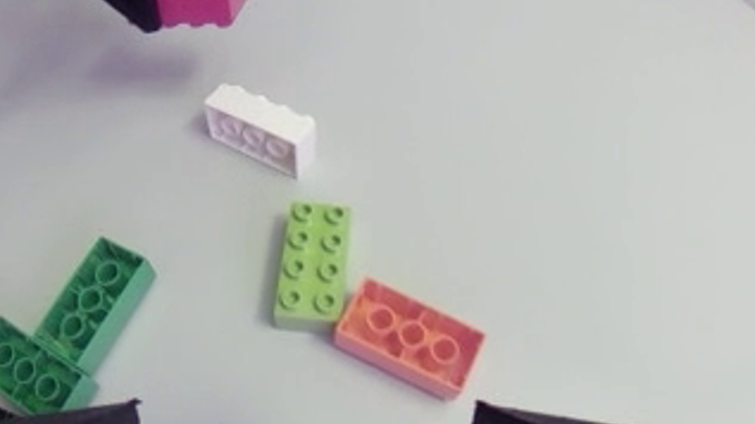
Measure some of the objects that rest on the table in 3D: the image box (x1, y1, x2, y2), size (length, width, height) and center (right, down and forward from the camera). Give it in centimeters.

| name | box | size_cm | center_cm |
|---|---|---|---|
| light green toy brick | [36, 238, 155, 374] | [6.3, 3.7, 2.3] | [-13.7, 4.5, 23.9] |
| white toy brick | [205, 83, 314, 179] | [6.7, 2.3, 3.1] | [-6.5, -4.6, 30.1] |

